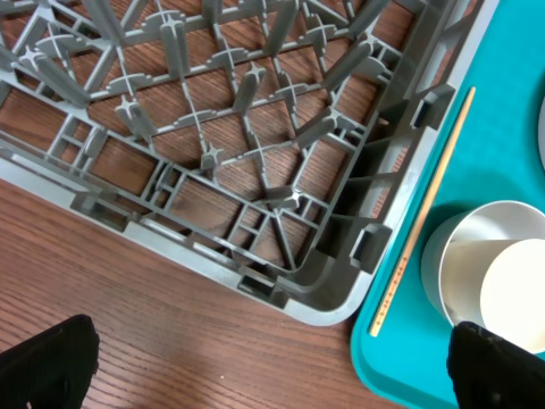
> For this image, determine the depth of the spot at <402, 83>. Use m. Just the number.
0.280
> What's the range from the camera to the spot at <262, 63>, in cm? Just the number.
30.1
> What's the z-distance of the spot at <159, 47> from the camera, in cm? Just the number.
28.8
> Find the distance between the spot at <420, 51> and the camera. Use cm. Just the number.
27.9
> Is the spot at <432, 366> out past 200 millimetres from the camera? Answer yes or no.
yes
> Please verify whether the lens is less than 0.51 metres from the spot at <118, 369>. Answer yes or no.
yes
